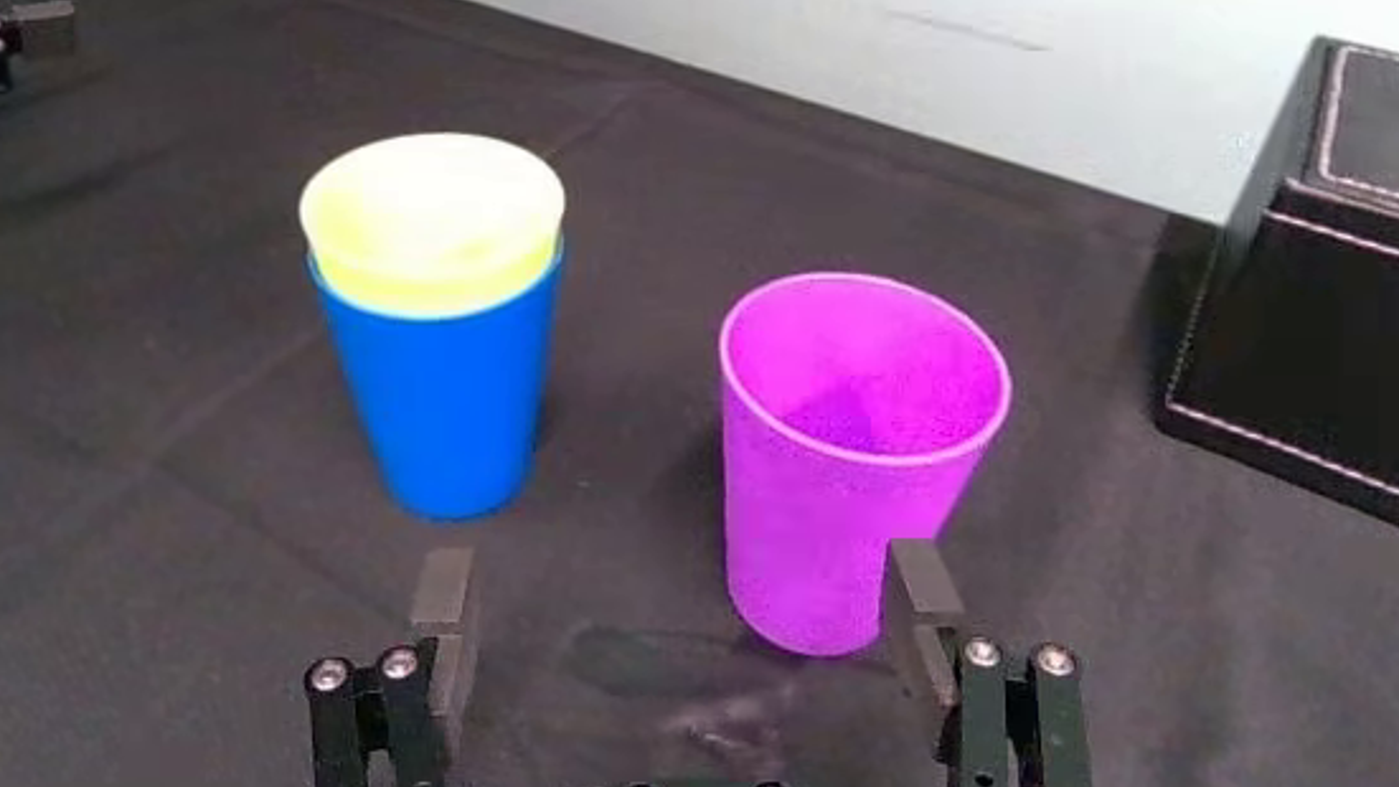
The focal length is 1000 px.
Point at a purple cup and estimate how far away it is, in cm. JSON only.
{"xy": [869, 394], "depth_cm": 26.1}
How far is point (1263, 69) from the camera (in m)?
0.609
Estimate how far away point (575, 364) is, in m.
0.339
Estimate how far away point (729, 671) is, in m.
0.249
